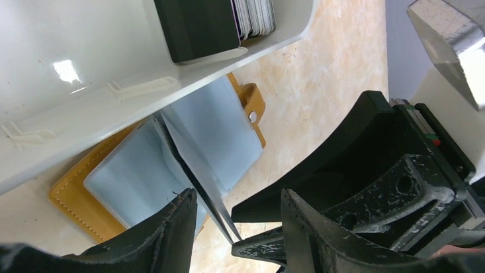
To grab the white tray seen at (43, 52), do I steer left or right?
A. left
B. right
A. left
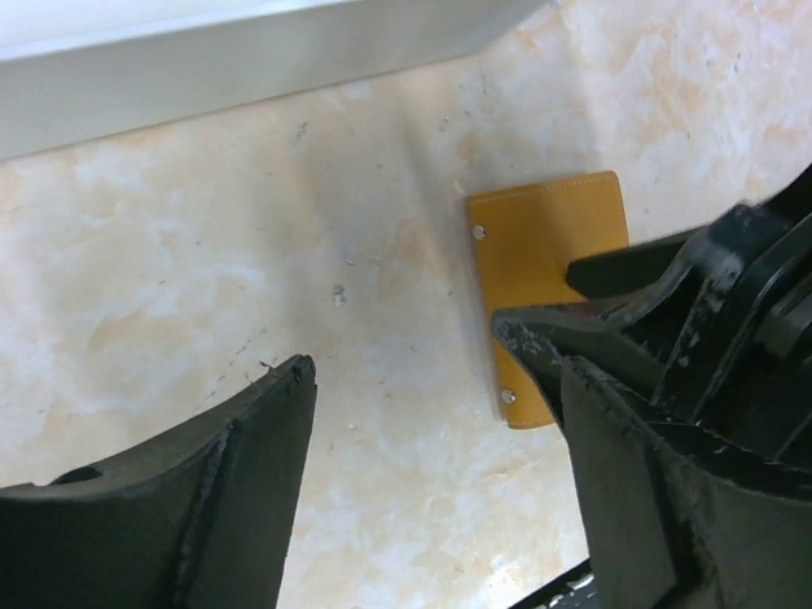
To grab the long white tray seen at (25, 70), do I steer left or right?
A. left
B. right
A. left
